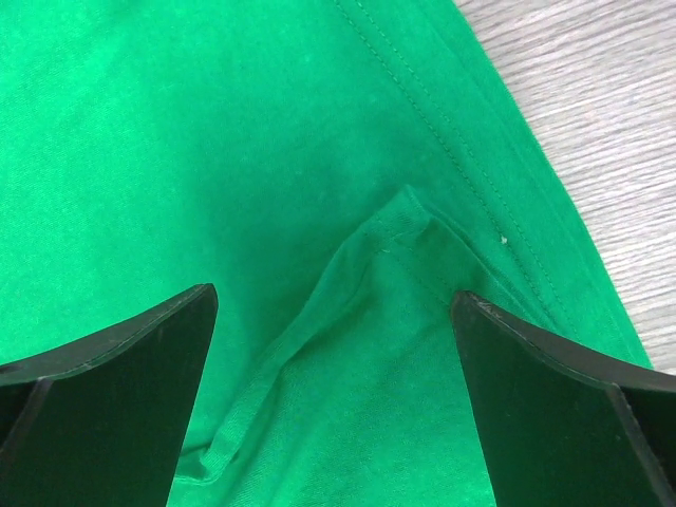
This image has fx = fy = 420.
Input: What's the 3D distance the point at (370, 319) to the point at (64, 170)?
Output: I'd say 136 millimetres.
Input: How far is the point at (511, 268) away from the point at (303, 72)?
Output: Somewhere around 101 millimetres.
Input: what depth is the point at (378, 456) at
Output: The point at (378, 456) sits about 165 millimetres away.
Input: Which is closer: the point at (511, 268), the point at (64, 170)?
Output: That's the point at (511, 268).
